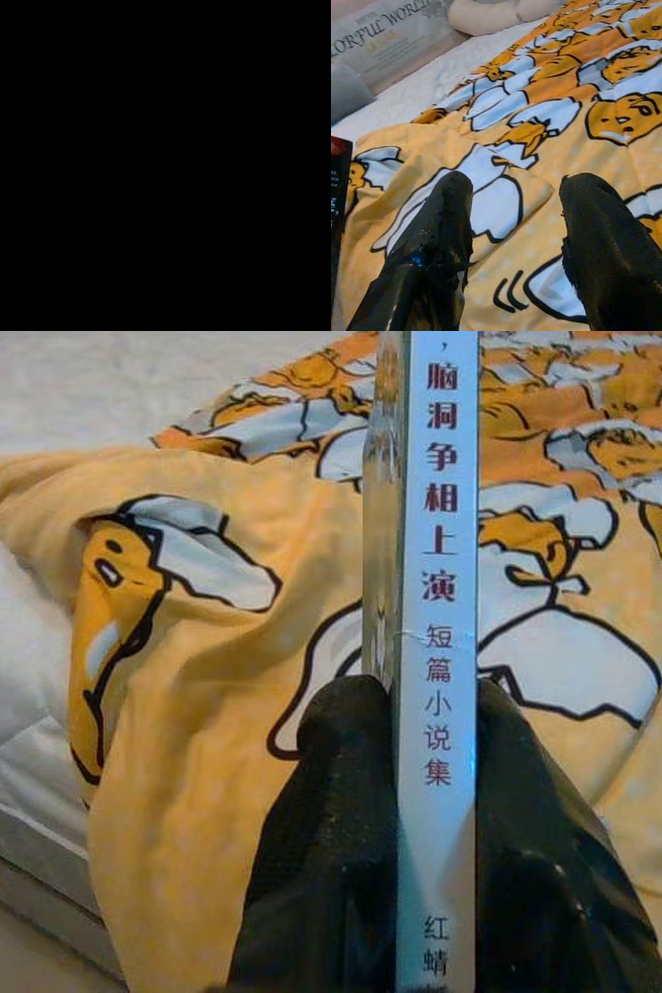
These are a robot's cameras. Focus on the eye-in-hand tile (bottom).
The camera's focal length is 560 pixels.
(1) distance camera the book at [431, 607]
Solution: approx. 67 mm
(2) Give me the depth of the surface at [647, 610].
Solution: approx. 383 mm
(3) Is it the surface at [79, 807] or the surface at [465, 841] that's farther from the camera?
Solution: the surface at [79, 807]
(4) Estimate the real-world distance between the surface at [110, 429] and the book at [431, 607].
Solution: approx. 777 mm
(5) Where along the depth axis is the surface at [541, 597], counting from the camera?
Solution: approx. 385 mm
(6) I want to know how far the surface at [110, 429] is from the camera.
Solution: approx. 728 mm
